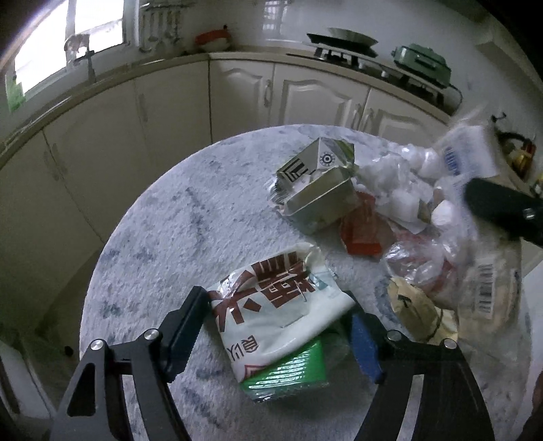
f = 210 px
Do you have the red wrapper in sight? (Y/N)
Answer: Y
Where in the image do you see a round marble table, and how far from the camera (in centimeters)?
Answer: x=163, y=237, 16.4cm
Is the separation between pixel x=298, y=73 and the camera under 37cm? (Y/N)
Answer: N
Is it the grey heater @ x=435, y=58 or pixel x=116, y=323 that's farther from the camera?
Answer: No grey heater in view
